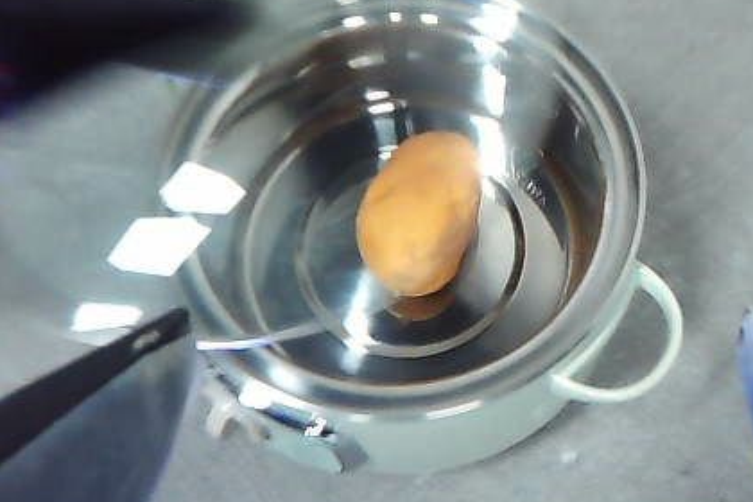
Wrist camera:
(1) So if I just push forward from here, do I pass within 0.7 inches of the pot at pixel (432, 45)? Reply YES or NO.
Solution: NO.
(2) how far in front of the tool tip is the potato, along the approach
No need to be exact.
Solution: 11 inches.
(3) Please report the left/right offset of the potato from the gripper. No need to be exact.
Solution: Left 1 inch.
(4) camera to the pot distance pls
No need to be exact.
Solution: 18 inches.
